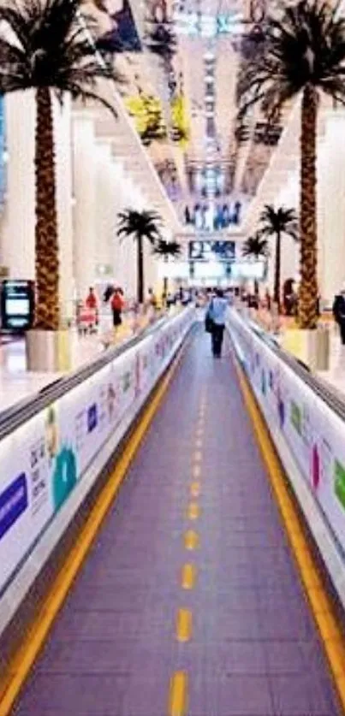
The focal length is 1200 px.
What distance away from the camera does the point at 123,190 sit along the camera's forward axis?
241 ft

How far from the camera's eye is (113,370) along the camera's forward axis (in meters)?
13.8

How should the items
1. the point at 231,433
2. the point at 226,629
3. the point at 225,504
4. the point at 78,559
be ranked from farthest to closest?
1. the point at 231,433
2. the point at 225,504
3. the point at 78,559
4. the point at 226,629

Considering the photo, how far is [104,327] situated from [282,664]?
38716 millimetres

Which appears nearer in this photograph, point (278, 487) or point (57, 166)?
point (278, 487)

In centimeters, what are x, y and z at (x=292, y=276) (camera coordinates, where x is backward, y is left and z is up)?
(-7288, -728, 494)

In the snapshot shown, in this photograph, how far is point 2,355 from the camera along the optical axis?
90.7ft

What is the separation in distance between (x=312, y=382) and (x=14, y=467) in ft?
15.7

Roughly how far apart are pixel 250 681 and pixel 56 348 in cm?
1789

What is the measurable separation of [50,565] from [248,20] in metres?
28.9

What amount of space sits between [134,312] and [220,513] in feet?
127

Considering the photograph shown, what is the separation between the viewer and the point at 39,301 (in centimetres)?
2412

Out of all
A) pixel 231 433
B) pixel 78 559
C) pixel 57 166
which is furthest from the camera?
pixel 57 166

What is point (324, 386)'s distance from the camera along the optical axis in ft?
35.2

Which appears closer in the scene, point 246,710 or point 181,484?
point 246,710

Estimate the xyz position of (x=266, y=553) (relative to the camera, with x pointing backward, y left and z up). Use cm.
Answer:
(-889, -70, -145)

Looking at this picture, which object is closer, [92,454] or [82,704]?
[82,704]

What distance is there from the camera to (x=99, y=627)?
695 centimetres

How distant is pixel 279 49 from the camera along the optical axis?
25.5 m

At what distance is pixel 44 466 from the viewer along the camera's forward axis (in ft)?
26.0

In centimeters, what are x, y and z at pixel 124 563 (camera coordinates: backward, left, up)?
(-859, 34, -147)

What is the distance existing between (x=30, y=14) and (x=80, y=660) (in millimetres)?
19219

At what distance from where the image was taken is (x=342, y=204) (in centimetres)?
4756
